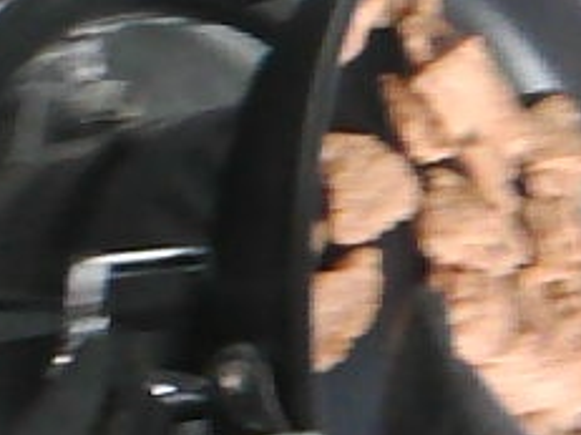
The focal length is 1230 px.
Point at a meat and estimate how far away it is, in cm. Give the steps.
Position in the image: (368, 182)
Edges: (365, 138), (376, 238)
Size in pixels = sqrt((376 - 365)^2 + (238 - 138)^2) = 101 px
Actual size: about 1.8 cm
Distance = focal length * actual size / size in pixels = 1230 * 1.8 / 101 = 21.9 cm
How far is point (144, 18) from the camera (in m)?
0.26
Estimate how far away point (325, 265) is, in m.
0.21
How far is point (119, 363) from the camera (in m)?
0.11
